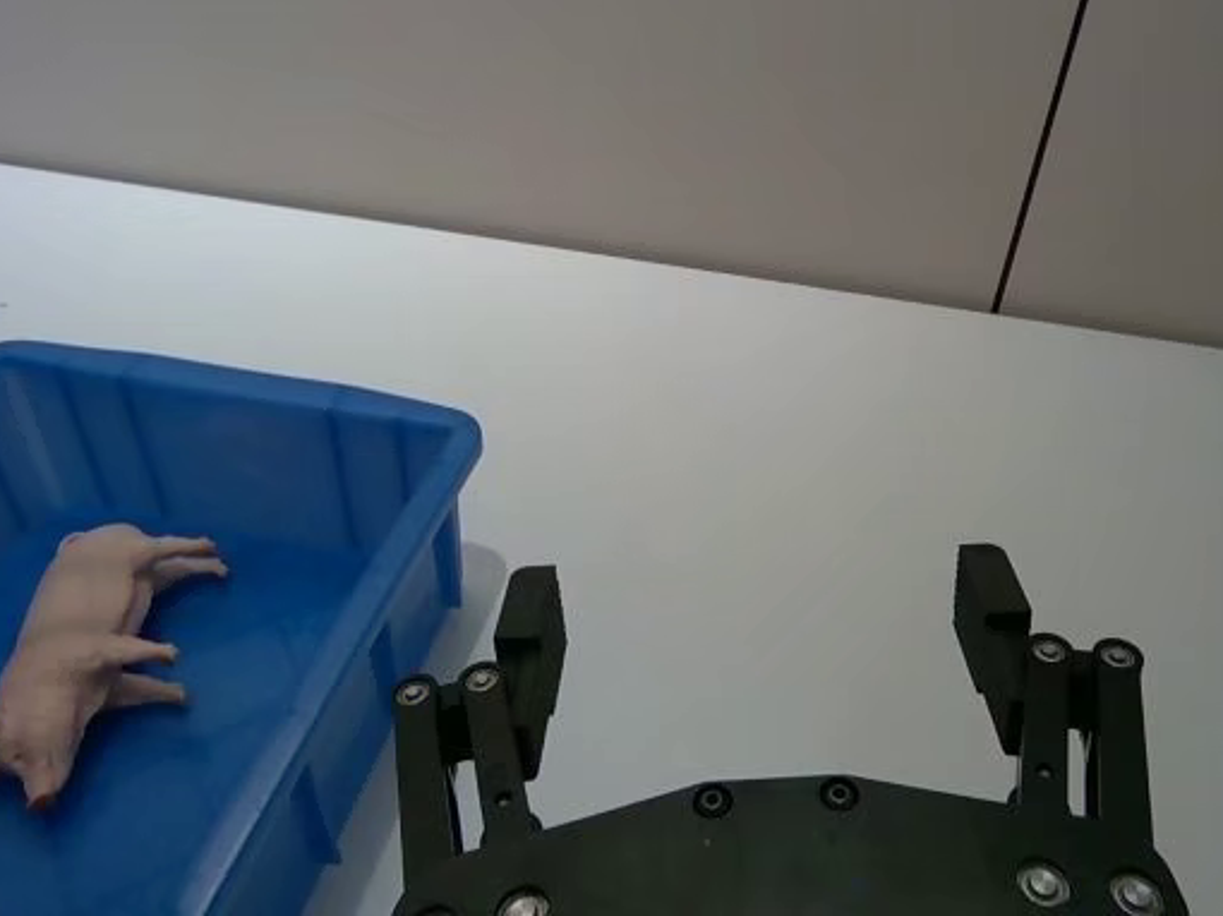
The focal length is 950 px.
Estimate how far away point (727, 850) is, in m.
0.109
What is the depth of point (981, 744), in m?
0.319
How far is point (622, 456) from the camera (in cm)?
42.2
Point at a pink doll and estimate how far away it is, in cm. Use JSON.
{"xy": [77, 655], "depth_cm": 27.7}
